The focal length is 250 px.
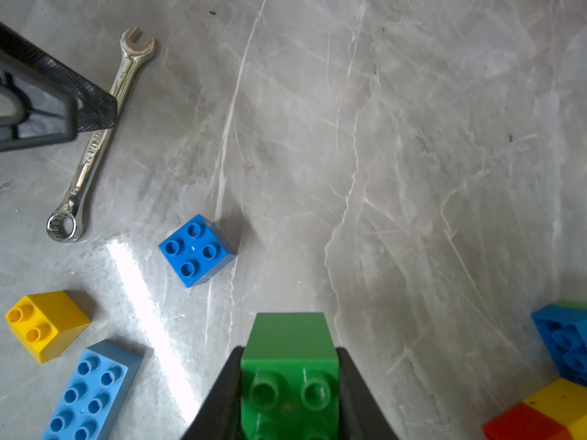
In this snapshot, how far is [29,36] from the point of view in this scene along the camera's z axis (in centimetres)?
21.0

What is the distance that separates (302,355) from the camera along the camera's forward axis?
81 mm

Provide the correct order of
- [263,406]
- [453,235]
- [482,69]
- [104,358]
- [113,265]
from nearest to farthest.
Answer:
[263,406]
[104,358]
[113,265]
[453,235]
[482,69]

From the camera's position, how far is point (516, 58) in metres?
0.244

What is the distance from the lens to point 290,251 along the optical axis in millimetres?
200

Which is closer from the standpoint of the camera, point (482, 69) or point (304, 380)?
point (304, 380)

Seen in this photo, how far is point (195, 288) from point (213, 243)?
53mm

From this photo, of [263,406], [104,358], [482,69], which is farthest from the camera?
[482,69]

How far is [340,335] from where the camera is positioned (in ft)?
0.635

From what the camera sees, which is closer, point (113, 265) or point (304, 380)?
point (304, 380)

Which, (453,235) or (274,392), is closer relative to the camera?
(274,392)

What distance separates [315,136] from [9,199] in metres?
0.245

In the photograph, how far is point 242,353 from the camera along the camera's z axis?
89mm

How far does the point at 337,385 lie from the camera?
78 mm

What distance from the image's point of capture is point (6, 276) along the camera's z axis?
182mm

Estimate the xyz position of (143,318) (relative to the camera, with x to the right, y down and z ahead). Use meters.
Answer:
(-0.112, 0.068, 0.185)

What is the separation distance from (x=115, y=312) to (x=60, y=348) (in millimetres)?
37

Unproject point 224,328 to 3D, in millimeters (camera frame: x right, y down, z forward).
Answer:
(-52, 76, 188)

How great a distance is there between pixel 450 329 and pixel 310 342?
0.167 m

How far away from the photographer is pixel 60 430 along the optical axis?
0.503ft

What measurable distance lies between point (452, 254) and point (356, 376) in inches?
6.83

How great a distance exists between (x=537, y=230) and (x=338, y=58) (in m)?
0.224

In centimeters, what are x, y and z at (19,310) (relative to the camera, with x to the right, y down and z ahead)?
(-16.8, 5.2, 15.1)
